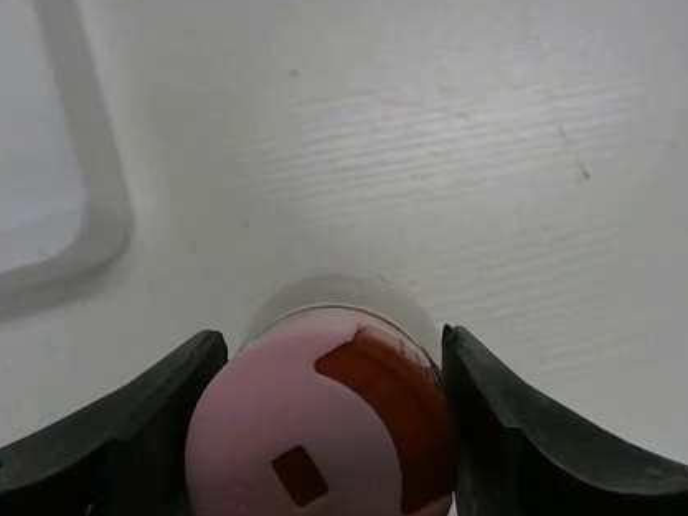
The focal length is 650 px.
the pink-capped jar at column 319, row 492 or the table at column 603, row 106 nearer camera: pink-capped jar
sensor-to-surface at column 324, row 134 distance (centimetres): 26
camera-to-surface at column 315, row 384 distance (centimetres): 11
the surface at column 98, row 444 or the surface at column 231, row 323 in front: surface at column 98, row 444
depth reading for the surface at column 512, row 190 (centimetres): 25
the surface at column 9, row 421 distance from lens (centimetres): 26
